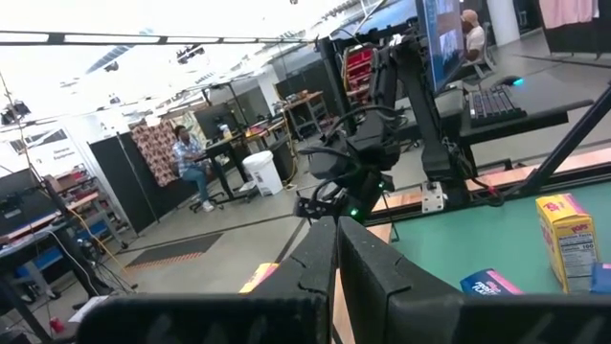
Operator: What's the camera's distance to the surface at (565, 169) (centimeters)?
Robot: 67.5 centimeters, roughly.
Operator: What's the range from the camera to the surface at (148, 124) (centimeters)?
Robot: Estimated at 515.9 centimeters.
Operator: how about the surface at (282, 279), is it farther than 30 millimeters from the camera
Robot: Yes
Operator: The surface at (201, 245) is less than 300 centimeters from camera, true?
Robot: No
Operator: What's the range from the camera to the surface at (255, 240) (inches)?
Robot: Looks like 126.6 inches.
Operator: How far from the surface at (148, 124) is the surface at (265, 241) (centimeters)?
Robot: Estimated: 337.8 centimeters.
